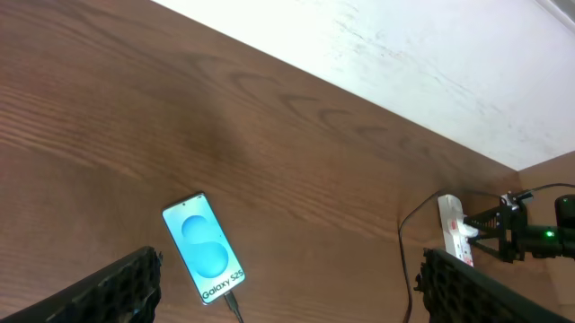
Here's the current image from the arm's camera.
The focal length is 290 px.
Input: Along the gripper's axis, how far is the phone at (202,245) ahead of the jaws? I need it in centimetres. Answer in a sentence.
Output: Projected onto the approach axis, the distance from the fingertips to the phone at (202,245) comes to 25.4 cm.
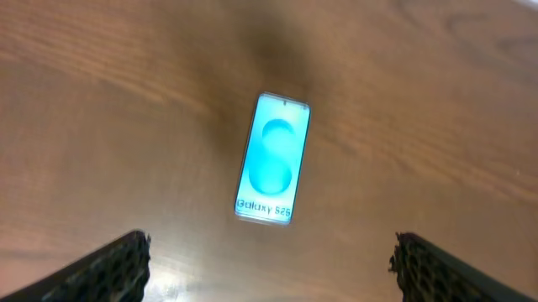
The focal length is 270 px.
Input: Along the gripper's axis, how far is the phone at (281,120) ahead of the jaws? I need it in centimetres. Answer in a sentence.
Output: Projected onto the approach axis, the distance from the fingertips to the phone at (281,120) comes to 24.5 cm.
